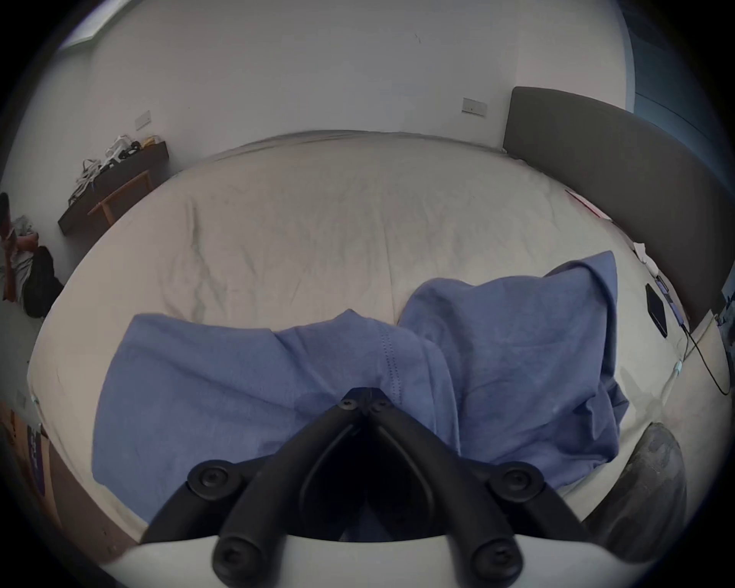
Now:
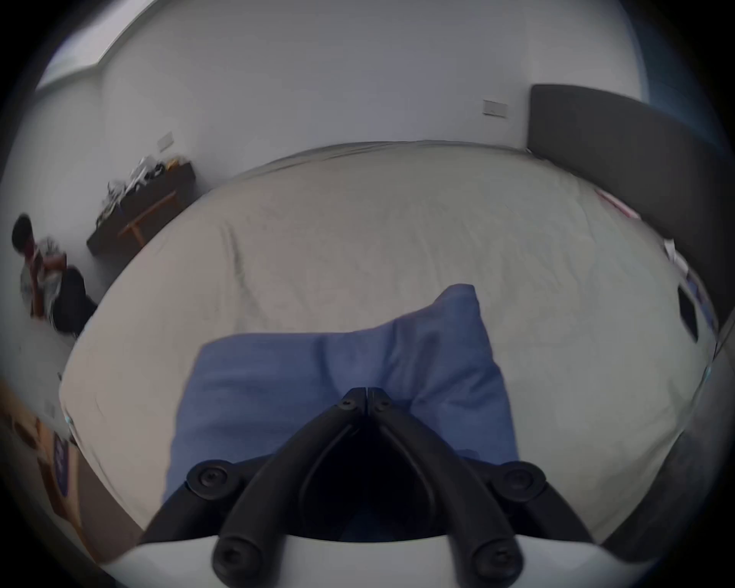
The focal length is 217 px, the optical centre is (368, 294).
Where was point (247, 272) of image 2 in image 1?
[204, 243]
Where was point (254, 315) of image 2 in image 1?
[204, 281]
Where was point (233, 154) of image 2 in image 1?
[208, 135]
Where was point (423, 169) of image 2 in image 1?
[391, 156]
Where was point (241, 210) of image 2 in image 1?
[208, 188]
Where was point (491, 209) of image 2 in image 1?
[452, 194]
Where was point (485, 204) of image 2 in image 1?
[447, 189]
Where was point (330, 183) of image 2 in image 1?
[298, 164]
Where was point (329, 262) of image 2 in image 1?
[282, 232]
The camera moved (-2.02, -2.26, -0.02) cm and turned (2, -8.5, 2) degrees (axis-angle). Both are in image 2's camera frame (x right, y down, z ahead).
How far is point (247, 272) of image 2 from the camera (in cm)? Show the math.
Same point in image 1: (204, 243)
Lens distortion: too large to triangulate
Depth by eye ≈ 25.6 cm
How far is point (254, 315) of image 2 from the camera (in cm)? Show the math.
Same point in image 1: (204, 281)
Lens distortion: too large to triangulate
Depth by eye ≈ 20.0 cm
